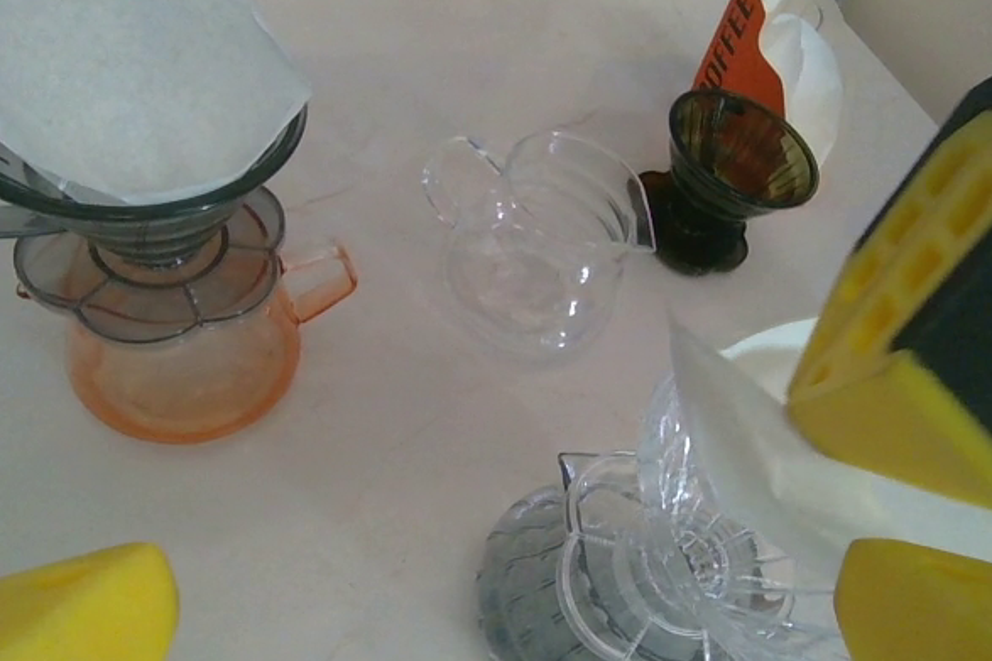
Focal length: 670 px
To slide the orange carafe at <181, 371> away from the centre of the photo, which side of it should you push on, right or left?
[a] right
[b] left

a

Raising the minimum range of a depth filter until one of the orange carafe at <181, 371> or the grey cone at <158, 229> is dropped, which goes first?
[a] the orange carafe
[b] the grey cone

b

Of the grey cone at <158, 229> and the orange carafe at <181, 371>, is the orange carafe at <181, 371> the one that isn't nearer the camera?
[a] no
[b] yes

b

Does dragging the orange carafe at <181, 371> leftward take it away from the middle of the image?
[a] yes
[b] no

a

